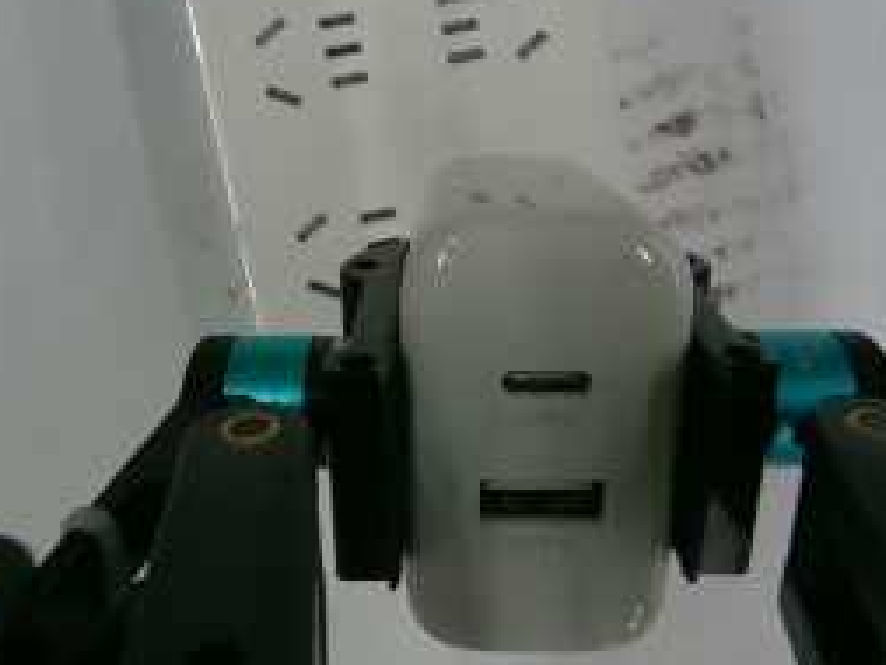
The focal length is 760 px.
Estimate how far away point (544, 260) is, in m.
0.079
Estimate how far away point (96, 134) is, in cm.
18.8
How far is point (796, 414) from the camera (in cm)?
8.3
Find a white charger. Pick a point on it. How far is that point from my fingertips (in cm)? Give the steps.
Where the fingertips would meet: at (496, 302), depth ~ 11.2 cm
White charger: at (548, 418), depth ~ 8.3 cm
Forward = object depth - fingertip depth = 8.3 - 11.2 = -2.9 cm
Right of the fingertips ~ 0.3 cm
Down from the fingertips ~ 1.1 cm
Straight-line distance = sqrt(forward**2 + right**2 + down**2) = sqrt((-2.9)**2 + 0.3**2 + 1.1**2) = 3.1 cm
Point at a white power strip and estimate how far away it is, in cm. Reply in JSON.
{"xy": [397, 33], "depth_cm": 16.0}
